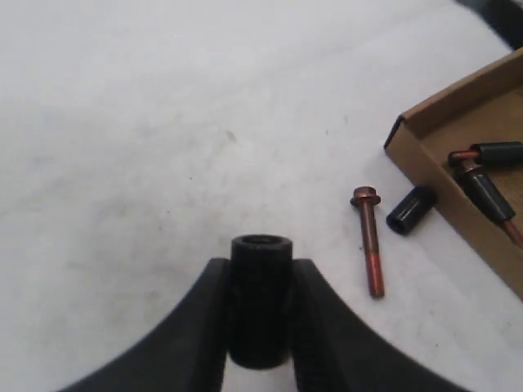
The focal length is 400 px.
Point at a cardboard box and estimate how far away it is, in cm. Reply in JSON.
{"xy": [480, 109], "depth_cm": 33.0}
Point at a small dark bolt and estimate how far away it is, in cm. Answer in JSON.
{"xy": [365, 198], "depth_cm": 27.1}
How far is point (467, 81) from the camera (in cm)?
29.1
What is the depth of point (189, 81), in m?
0.335
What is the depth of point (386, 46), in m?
0.362
